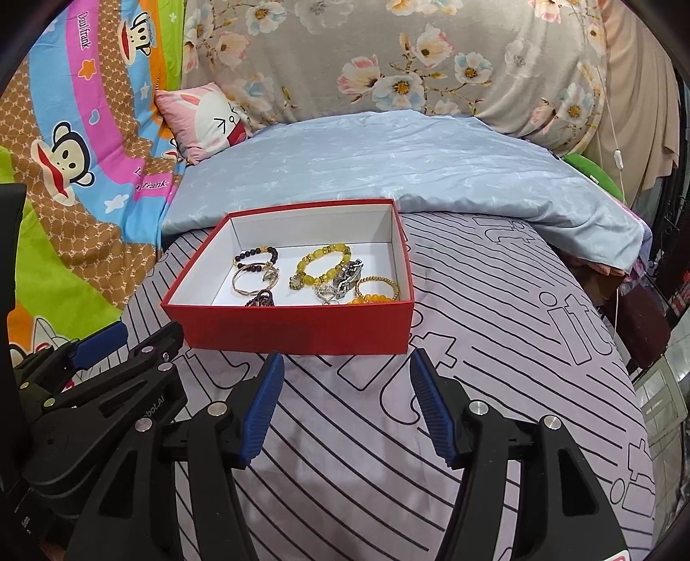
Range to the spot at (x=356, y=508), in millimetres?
Around 141 millimetres

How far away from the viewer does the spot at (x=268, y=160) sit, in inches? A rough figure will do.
Around 24 inches

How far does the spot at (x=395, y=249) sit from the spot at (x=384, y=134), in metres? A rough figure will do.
Around 0.65 metres

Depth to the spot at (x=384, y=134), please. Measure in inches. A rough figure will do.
Around 30 inches

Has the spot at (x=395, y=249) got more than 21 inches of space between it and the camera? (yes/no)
No

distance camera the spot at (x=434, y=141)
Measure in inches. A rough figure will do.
Around 27 inches

